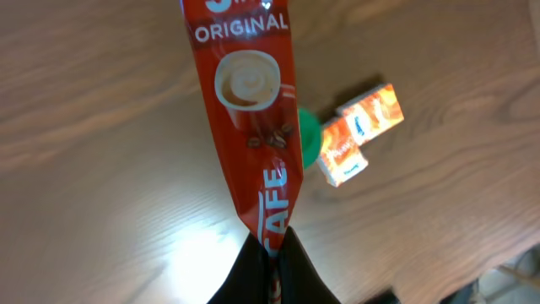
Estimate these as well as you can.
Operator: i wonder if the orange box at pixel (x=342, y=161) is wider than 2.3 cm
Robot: Yes.
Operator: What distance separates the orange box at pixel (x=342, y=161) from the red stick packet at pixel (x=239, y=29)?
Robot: 28.7 cm.
